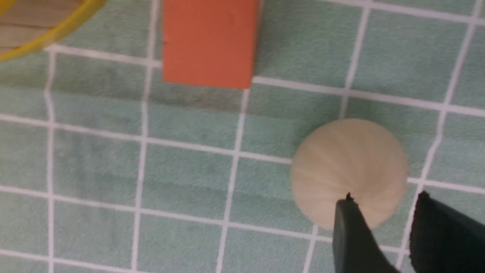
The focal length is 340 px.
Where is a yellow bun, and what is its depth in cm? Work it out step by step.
Pixel: (349, 160)
Opposite edges: (291, 175), (407, 171)
Apparent size = sqrt((407 - 291)**2 + (175 - 171)**2) = 116 px
Physical size ~ 5.0 cm
Depth = focal length * physical size / apparent size = 340 * 5.0 / 116 = 14.7 cm
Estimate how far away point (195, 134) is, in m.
0.179
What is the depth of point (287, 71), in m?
0.168
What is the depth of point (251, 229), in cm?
19.0
